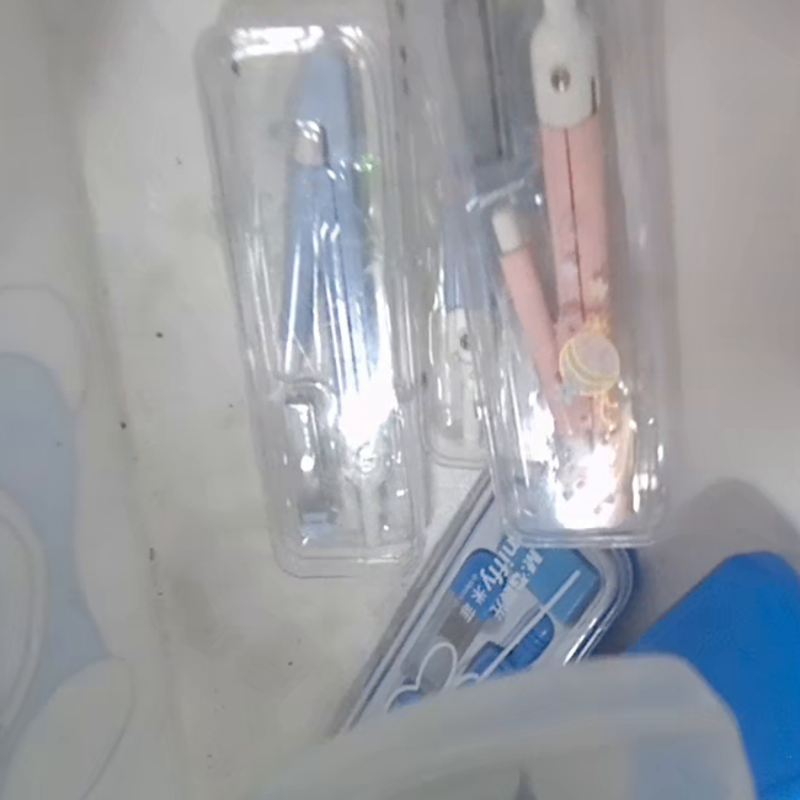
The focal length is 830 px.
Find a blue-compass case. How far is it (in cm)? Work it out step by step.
Location: (324, 312)
Endpoints: (232, 292), (385, 273)
Apparent size = sqrt((385 - 232)^2 + (292 - 273)^2) = 154 px
Actual size: about 3.9 cm
Distance from the camera = focal length * actual size / apparent size = 830 * 3.9 / 154 = 21.0 cm
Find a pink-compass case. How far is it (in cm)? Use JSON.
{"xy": [540, 184], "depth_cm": 18.0}
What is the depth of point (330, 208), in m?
0.195
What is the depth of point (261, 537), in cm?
24.0
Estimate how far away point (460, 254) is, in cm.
19.1
